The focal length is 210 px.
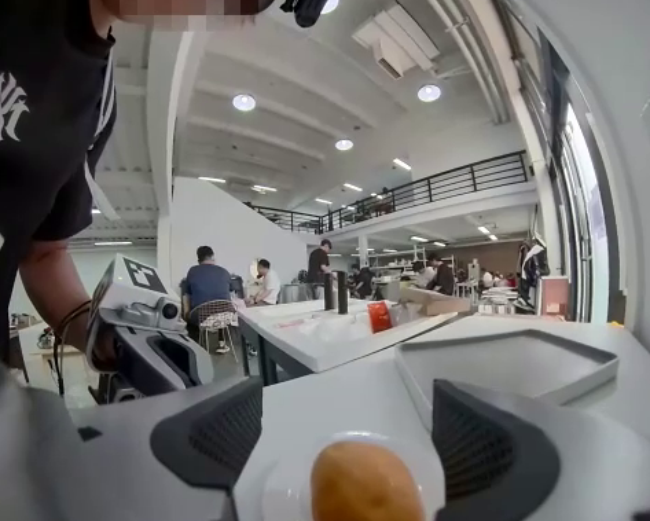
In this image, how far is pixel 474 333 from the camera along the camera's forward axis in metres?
0.512

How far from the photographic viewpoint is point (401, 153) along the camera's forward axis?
18.335 feet

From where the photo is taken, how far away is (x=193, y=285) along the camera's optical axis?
6.672 ft

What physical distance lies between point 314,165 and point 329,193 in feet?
4.005

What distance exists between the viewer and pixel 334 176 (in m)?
7.056

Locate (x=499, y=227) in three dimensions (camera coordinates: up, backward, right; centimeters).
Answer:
(117.8, -542.3, 561.3)

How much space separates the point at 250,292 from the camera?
5.202m

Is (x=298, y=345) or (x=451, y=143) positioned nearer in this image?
(x=298, y=345)

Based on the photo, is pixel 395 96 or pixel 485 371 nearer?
pixel 485 371

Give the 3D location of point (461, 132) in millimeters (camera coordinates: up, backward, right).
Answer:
(3647, -4638, 3695)

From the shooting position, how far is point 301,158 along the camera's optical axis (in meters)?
7.172

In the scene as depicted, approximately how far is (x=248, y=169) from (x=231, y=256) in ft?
12.880

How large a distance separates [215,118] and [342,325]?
6818 millimetres

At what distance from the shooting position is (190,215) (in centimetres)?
444.0

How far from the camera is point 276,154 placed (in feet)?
22.327

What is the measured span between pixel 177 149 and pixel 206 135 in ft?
3.433

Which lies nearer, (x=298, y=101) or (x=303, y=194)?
(x=298, y=101)
